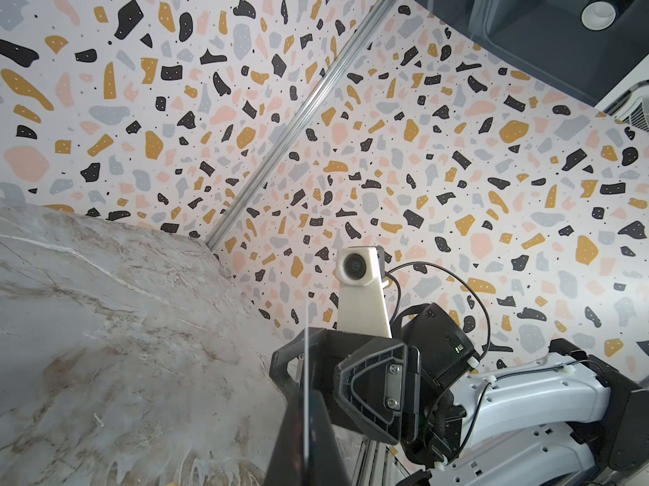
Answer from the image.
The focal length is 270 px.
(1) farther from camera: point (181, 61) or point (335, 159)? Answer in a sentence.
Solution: It's point (335, 159).
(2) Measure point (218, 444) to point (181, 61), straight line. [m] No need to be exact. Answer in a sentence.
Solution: That's roughly 0.62 m.
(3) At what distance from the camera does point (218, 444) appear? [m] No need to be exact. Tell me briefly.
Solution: Somewhere near 0.37 m.
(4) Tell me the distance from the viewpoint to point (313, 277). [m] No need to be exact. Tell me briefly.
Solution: Depth: 0.83 m.
